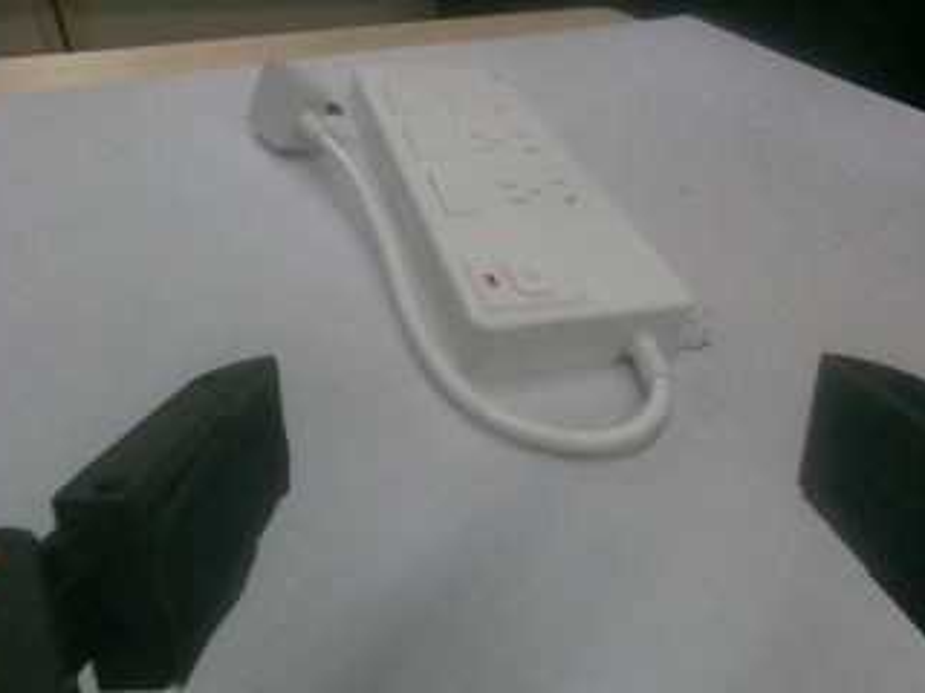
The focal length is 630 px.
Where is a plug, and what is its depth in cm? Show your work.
Location: (290, 93)
Opposite edges: (263, 136), (311, 78)
Size in the image = √((311 - 263)² + (136 - 78)²) = 75 px
Physical size ≈ 3.7 cm
Depth = focal length × physical size / size in the image = 630 × 3.7 / 75 = 31.1 cm
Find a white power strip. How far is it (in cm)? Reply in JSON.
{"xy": [547, 281], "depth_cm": 21.5}
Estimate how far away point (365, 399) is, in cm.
19.9
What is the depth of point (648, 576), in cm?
16.9
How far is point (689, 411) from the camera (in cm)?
21.7
